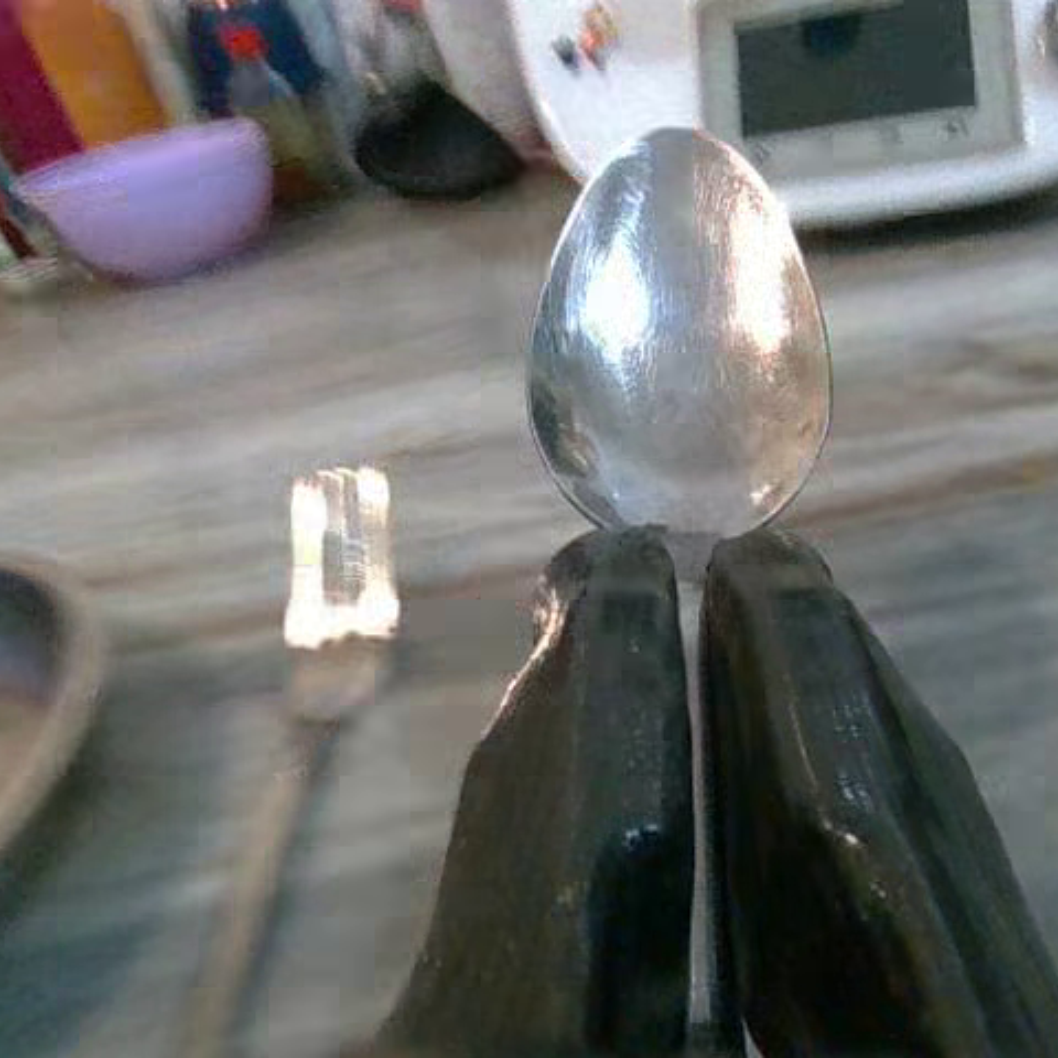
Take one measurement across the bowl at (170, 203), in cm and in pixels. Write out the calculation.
True size ≈ 11.9 cm
Endpoints: (56, 232), (272, 178)
Size in pixels = √((272 - 56)² + (232 - 178)²) = 223 px
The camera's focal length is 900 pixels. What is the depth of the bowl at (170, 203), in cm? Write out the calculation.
Depth = focal length × true size / size in pixels = 900 × 11.9 / 223 = 48.0 cm
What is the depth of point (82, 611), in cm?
18.7
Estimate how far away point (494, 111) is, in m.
0.540
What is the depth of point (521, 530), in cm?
23.2
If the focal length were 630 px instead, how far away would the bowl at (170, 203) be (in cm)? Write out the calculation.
Depth = focal length × true size / size in pixels = 630 × 11.9 / 223 = 33.6 cm
